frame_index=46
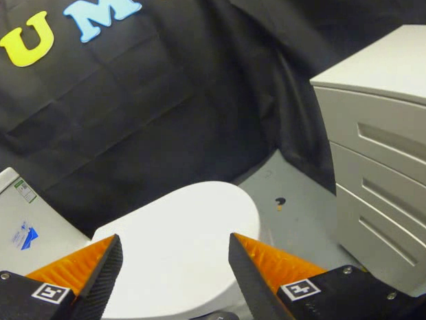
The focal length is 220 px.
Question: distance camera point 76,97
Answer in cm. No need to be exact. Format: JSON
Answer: {"answer_cm": 90}

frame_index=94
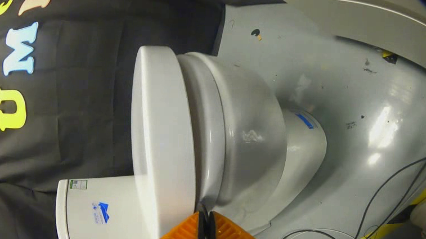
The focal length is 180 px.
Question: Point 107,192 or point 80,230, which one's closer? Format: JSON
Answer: {"answer": "point 80,230"}

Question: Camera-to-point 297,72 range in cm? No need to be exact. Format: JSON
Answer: {"answer_cm": 54}

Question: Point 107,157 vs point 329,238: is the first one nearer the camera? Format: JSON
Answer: {"answer": false}

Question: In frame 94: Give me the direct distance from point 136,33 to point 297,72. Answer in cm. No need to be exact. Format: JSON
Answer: {"answer_cm": 82}

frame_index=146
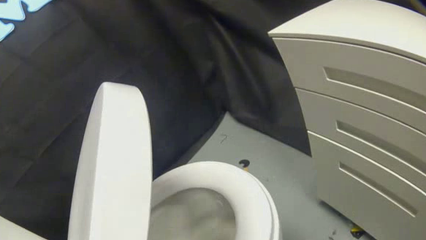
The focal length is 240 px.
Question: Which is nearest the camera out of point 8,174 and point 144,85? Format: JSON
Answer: {"answer": "point 8,174"}

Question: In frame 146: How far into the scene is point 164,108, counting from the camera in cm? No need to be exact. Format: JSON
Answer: {"answer_cm": 116}

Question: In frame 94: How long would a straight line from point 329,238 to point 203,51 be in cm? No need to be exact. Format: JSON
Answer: {"answer_cm": 115}

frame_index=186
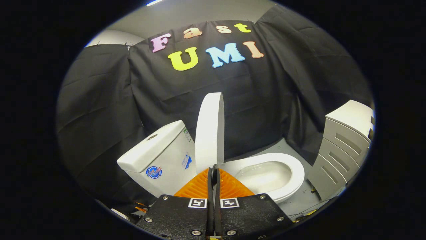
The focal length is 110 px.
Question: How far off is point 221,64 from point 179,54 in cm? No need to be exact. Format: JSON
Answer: {"answer_cm": 51}

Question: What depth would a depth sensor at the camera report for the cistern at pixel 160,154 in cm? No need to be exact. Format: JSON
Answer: {"answer_cm": 26}

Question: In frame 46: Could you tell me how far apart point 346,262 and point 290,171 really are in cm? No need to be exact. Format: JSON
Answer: {"answer_cm": 61}

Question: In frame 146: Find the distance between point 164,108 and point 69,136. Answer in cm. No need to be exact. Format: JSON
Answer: {"answer_cm": 47}

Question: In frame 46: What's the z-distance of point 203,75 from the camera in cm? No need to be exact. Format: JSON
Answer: {"answer_cm": 107}

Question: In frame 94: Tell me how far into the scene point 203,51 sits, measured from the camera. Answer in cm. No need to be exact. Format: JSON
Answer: {"answer_cm": 102}

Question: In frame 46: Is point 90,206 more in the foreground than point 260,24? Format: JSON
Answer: {"answer": false}

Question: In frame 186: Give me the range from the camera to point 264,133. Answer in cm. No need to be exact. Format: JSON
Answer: {"answer_cm": 120}

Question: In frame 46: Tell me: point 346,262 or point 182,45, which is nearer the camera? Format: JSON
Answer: {"answer": "point 346,262"}

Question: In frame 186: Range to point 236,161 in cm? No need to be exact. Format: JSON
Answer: {"answer_cm": 51}

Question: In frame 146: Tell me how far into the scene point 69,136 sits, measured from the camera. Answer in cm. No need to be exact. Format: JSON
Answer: {"answer_cm": 90}

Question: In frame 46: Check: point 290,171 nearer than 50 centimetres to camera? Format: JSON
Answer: {"answer": false}

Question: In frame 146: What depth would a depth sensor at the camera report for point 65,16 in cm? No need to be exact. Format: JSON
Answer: {"answer_cm": 87}

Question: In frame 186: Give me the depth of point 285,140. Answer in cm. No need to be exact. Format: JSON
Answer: {"answer_cm": 118}

